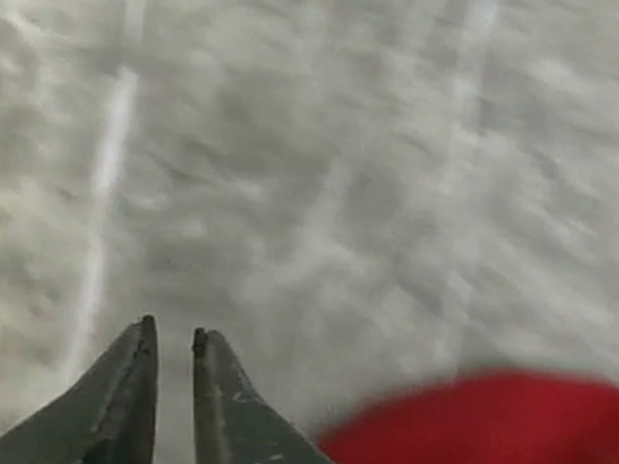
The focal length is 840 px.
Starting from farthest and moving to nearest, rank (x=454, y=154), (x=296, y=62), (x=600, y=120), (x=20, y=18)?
(x=600, y=120) → (x=454, y=154) → (x=296, y=62) → (x=20, y=18)

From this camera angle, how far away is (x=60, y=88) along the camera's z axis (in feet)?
0.635

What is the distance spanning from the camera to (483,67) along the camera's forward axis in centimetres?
24.2

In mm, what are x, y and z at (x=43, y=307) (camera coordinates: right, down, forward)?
(-66, 19, 199)

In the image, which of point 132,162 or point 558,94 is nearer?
point 132,162

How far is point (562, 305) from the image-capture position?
0.877 feet

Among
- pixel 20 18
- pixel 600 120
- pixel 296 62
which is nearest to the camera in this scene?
pixel 20 18

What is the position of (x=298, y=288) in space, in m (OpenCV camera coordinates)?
(-0.003, 0.015, 0.228)

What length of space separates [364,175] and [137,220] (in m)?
0.064

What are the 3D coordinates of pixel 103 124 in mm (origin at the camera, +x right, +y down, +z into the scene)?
(-50, -26, 199)

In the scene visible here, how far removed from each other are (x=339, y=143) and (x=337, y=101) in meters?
0.011

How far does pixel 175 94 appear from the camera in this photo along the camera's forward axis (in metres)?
0.206

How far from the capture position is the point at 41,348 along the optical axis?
20.0cm

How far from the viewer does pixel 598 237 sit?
269 mm

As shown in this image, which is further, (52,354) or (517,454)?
(517,454)

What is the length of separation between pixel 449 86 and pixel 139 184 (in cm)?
9.2

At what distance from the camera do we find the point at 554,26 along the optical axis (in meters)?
0.250

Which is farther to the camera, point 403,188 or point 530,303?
point 530,303

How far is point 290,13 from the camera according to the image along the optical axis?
215mm

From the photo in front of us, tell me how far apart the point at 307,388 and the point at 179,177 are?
0.230ft

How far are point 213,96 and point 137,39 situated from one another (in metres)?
0.024

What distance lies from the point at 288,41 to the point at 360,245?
59 mm

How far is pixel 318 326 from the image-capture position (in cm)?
23.2
